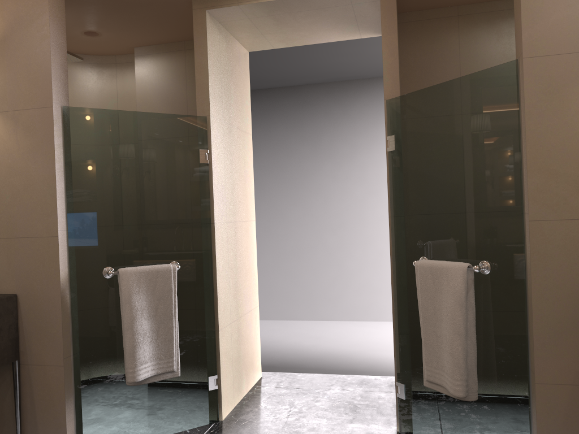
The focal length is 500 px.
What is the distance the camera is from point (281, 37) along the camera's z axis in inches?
136

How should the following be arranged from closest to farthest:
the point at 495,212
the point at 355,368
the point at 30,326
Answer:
1. the point at 30,326
2. the point at 355,368
3. the point at 495,212

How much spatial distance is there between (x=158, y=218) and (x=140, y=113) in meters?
1.35

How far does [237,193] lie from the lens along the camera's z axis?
336 cm

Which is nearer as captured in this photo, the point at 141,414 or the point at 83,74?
the point at 83,74

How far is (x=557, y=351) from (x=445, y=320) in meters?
0.47

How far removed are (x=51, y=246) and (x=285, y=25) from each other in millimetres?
1945

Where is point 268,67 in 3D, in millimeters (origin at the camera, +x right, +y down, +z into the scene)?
(-202, -1464, 4907)

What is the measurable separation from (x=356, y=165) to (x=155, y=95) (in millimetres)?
2493

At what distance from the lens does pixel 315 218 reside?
5.60m

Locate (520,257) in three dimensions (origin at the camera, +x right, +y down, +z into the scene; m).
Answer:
(2.26, 0.40, 4.91)

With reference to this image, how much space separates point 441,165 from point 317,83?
5.46 feet

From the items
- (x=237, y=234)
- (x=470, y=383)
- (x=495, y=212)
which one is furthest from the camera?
(x=495, y=212)

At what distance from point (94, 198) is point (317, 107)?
9.13 ft

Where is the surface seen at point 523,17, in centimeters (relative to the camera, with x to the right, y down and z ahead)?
(92, -78, 196)

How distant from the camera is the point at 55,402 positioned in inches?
97.9

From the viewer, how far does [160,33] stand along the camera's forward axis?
3.49 meters

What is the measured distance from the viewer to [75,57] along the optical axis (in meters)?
3.11

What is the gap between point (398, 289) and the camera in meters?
5.45

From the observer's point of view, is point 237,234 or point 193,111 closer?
point 237,234

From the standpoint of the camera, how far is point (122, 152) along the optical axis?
6.12 m

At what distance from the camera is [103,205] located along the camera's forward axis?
19.3ft

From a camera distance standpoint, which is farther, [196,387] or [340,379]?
[196,387]
